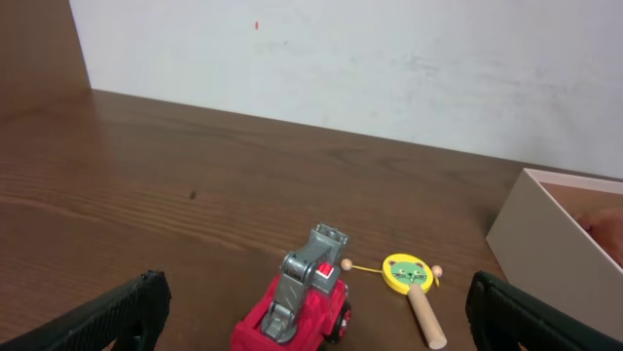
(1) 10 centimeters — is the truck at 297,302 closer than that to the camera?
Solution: No
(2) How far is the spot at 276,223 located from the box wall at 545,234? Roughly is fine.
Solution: 26 centimeters
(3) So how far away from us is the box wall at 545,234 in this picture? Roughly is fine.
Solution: 28 centimeters
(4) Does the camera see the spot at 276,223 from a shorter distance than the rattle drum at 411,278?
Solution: No
